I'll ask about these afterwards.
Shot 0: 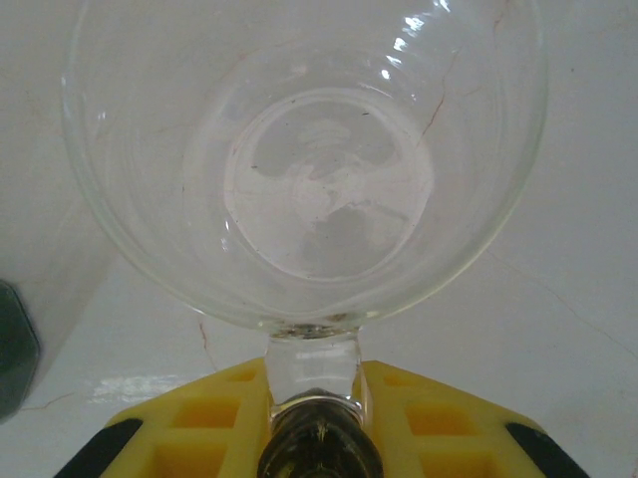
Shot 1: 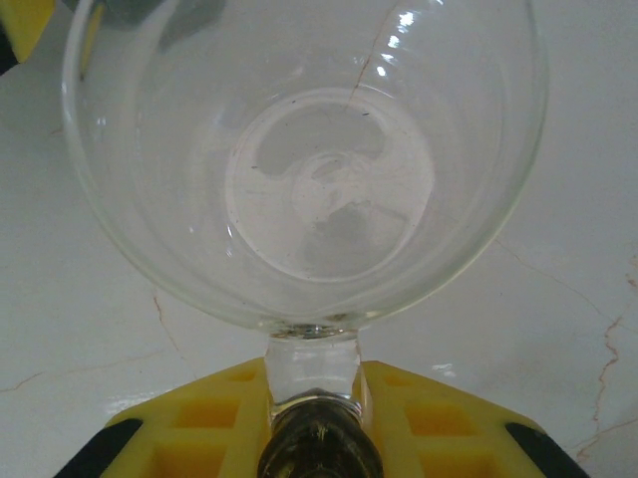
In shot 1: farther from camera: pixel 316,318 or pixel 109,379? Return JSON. {"estimate": "pixel 109,379"}
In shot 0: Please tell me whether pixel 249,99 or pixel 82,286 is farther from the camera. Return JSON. {"estimate": "pixel 82,286"}
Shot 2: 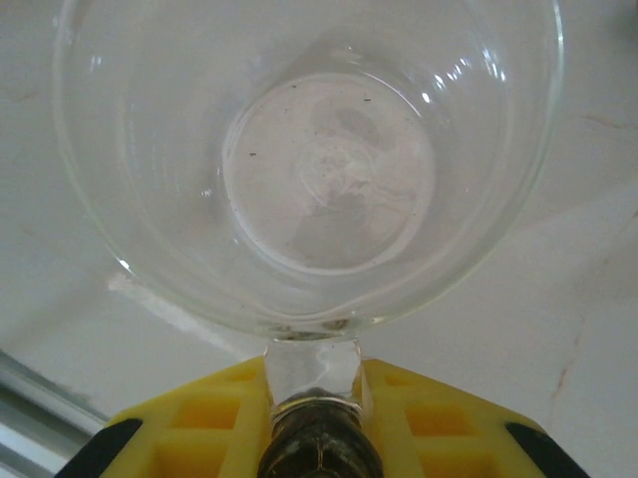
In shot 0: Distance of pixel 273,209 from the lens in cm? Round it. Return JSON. {"estimate_cm": 16}
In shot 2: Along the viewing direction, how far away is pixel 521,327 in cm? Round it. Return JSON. {"estimate_cm": 16}
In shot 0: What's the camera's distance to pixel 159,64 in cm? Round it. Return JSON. {"estimate_cm": 17}
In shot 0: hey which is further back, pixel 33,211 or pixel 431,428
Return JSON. {"estimate": "pixel 33,211"}
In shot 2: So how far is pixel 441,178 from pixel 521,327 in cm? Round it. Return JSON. {"estimate_cm": 7}
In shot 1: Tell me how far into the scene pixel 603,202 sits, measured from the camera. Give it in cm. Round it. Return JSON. {"estimate_cm": 20}
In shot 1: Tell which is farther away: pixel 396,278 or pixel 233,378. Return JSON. {"estimate": "pixel 396,278"}
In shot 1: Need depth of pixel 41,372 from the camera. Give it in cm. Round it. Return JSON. {"estimate_cm": 22}
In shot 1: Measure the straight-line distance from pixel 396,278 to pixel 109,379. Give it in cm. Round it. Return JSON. {"estimate_cm": 17}
